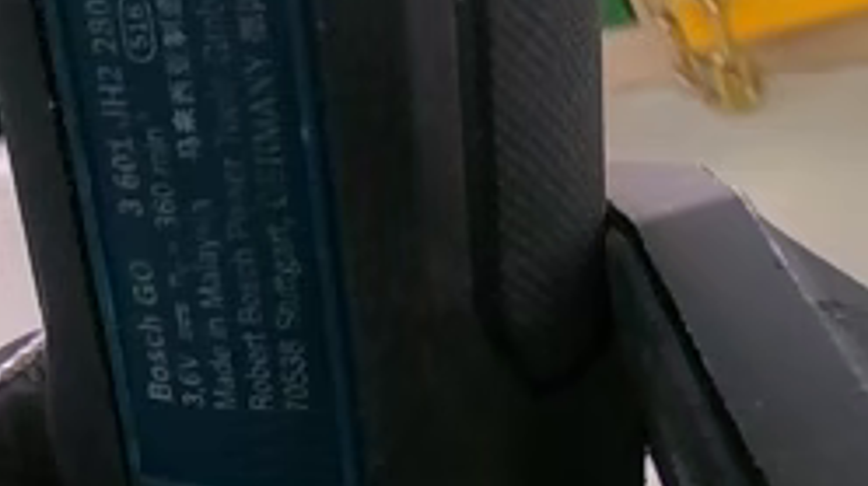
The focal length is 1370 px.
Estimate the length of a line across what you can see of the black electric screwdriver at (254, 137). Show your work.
Actual size ≈ 3.0 cm
Edges: (12, 152), (599, 116)
Size in the image = √((599 − 12)² + (152 − 116)²) = 588 px
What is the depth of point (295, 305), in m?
0.067
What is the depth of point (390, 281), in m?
0.067
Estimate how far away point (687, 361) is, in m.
0.065
